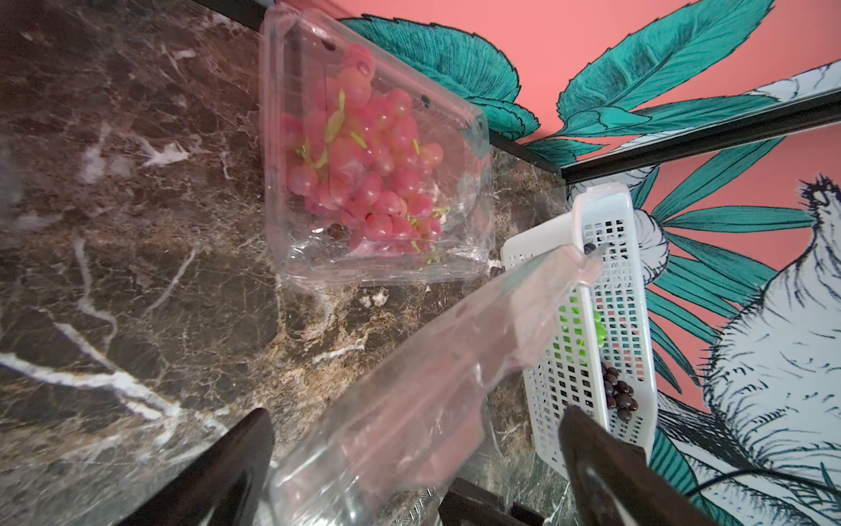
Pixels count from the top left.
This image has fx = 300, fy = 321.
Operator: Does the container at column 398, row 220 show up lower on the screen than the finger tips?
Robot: Nope.
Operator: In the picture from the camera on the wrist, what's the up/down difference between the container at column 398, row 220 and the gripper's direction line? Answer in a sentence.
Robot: Aligning the fingers with the container at column 398, row 220, as seen in the wrist camera, takes a vertical move of 16 mm up.
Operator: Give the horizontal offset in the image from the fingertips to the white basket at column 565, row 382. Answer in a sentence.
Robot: Lining my fingers up with the white basket takes a sideways move of 168 mm to the right.
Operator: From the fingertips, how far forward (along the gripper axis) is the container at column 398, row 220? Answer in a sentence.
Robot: In the pointing direction, the distance still to close between the jaws and the container at column 398, row 220 is 131 mm.
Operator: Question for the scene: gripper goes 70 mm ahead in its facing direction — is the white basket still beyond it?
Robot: Yep
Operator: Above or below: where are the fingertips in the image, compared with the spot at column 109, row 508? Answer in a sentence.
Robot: In the image, the fingertips are above the spot at column 109, row 508.
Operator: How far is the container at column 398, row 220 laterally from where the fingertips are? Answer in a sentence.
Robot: The arm's lateral step to align the jaws with the container at column 398, row 220 is 10 mm to the left.
